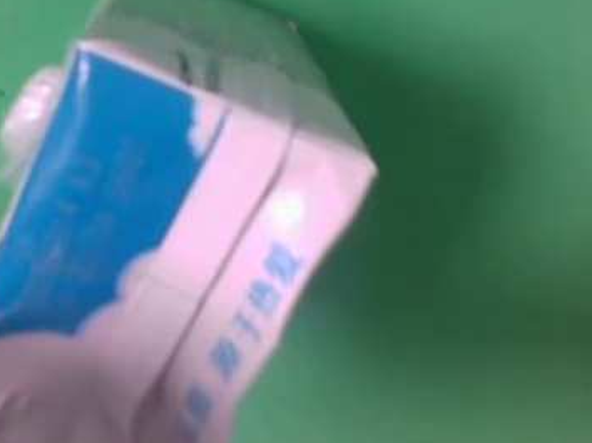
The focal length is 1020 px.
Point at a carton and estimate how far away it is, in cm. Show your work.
Location: (161, 316)
Opposite edges: (14, 201), (282, 330)
Span in pixels = √((282 - 14)² + (330 - 201)²) = 297 px
Actual span ≈ 4.0 cm
Distance = focal length × actual span / span in pixels = 1020 × 4.0 / 297 = 13.7 cm
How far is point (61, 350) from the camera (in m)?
0.138
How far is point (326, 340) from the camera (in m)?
0.252
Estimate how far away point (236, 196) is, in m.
0.132
